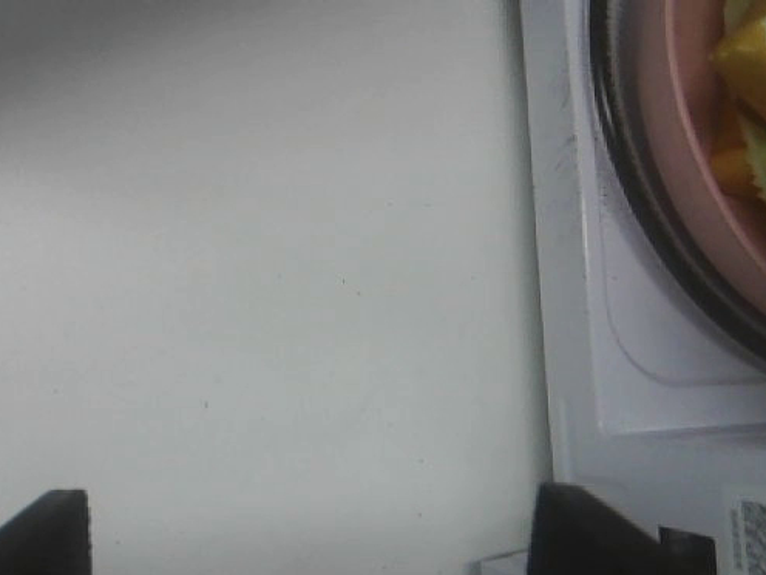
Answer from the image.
Q1. Suppose the gripper grabbed at its current spot and missed the sandwich located at (760, 62); from the camera's view, was the miss to the left or right of the sandwich located at (760, 62)?
A1. left

Q2. Which direction, left or right, do you sweep the sandwich located at (760, 62) to get it closer to the gripper, as the camera sees it?
A2. left

